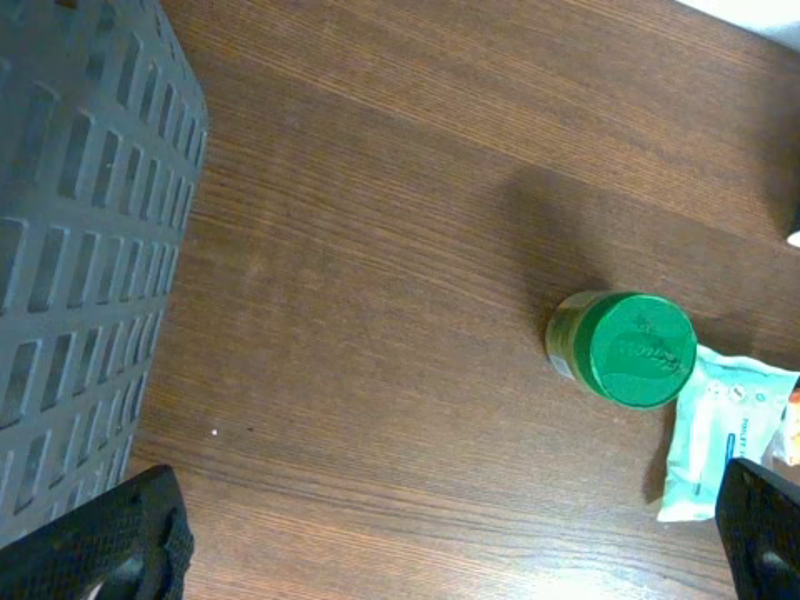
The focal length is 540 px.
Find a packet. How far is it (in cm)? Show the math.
Pixel: (737, 390)
Endpoints: (687, 519), (751, 358)
Size in pixels = sqrt((751 - 687)^2 + (519 - 358)^2) = 173 px
True size: about 12.7 cm
Depth = focal length * true size / size in pixels = 540 * 12.7 / 173 = 39.6 cm
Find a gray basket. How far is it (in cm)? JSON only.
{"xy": [65, 122], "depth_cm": 16.1}
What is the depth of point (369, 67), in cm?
36.6
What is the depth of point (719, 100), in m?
0.404
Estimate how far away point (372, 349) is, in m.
0.370
